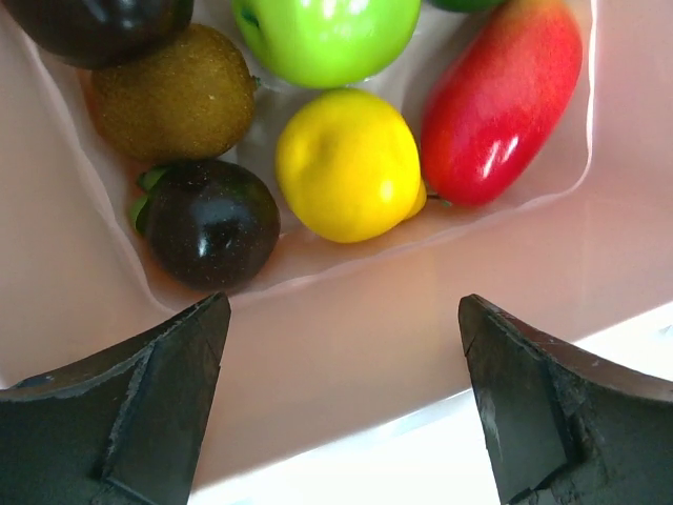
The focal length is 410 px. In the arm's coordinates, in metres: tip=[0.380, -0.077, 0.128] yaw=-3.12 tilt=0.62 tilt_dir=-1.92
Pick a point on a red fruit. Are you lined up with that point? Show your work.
Red fruit: at (494, 107)
Where the gripper would land if it went straight down: (317, 261)
Gap right in the image ≈ 0.082 m
Gap up in the image ≈ 0.070 m
Image right, in the arm's axes = (cos(yaw), sin(yaw)) = (cos(-3.12), sin(-3.12)) = (-1.000, -0.022)
Image up, in the arm's axes = (-sin(yaw), cos(yaw)) = (0.022, -1.000)
Move = gap right × image right + gap up × image up = 0.082 × (-1.000, -0.022) + 0.070 × (0.022, -1.000) = (-0.080, -0.072) m
Target = tip + move = (0.380, -0.077) + (-0.080, -0.072) = (0.300, -0.149) m
Distance to move = √((-0.080)² + (-0.072)²) = 0.108 m
Lined up (within 0.02 m)? 0.108 ≥ 0.02, so no
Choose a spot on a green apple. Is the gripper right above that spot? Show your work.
Green apple: at (313, 42)
Where the gripper would land if it went straight down: (317, 261)
Gap right in the image ≈ -0.004 m
Gap up in the image ≈ 0.091 m
Image right, in the arm's axes = (cos(yaw), sin(yaw)) = (cos(-3.12), sin(-3.12)) = (-1.000, -0.022)
Image up, in the arm's axes = (-sin(yaw), cos(yaw)) = (0.022, -1.000)
Move = gap right × image right + gap up × image up = -0.004 × (-1.000, -0.022) + 0.091 × (0.022, -1.000) = (0.006, -0.091) m
Target = tip + move = (0.380, -0.077) + (0.006, -0.091) = (0.386, -0.168) m
Distance to move = √(0.006² + (-0.091)²) = 0.091 m
Lined up (within 0.02 m)? 0.091 ≥ 0.02, so no
